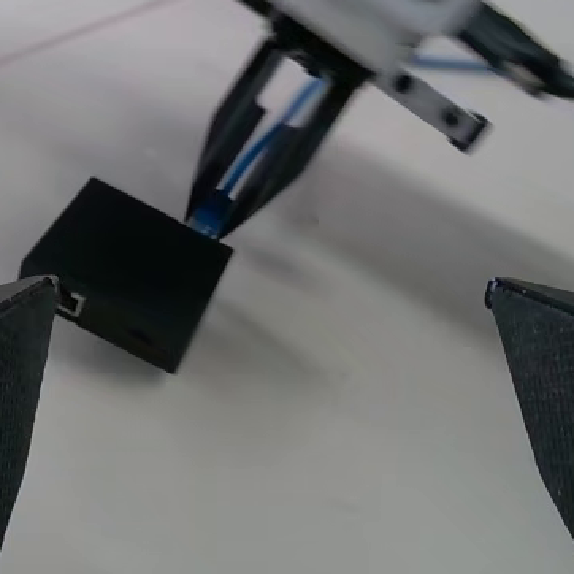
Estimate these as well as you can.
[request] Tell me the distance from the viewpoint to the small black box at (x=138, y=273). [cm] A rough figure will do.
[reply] 19cm
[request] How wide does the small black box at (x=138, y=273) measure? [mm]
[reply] 53mm
